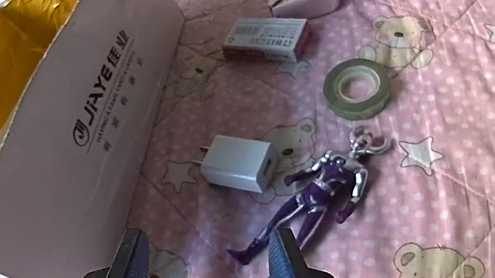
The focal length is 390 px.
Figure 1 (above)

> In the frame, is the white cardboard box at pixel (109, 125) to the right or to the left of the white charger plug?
left
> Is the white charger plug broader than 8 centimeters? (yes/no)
no
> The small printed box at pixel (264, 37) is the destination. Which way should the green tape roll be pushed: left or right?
left
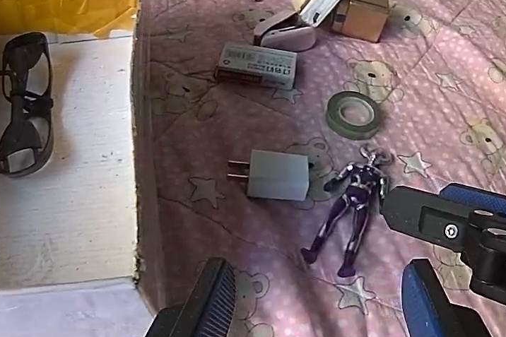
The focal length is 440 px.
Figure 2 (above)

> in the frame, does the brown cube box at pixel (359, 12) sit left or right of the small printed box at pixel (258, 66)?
right
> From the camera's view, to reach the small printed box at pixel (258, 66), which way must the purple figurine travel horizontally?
left
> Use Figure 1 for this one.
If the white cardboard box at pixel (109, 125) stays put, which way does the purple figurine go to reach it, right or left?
left
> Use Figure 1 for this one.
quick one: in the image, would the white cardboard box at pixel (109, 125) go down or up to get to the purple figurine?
down
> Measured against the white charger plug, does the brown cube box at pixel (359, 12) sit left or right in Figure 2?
right
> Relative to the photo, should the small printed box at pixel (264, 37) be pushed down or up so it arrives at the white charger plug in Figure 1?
down
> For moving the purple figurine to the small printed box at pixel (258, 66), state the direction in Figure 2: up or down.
up
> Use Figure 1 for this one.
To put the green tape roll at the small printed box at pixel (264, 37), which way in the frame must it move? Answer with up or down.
up
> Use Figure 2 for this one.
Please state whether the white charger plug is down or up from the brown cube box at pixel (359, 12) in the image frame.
down
